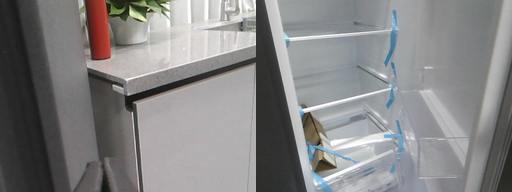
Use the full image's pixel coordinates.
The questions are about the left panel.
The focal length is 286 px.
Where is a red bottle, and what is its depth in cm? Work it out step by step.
Pixel: (97, 21)
Opposite edges: (87, 21), (108, 19)
Span in pixels = sqrt((108 - 87)^2 + (21 - 19)^2) = 21 px
Real span ≈ 7.2 cm
Distance = focal length * real span / span in pixels = 286 * 7.2 / 21 = 98.1 cm
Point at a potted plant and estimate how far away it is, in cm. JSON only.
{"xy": [131, 0], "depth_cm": 110.7}
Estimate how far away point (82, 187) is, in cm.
9.0
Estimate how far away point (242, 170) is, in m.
1.17
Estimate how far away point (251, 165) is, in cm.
119.3
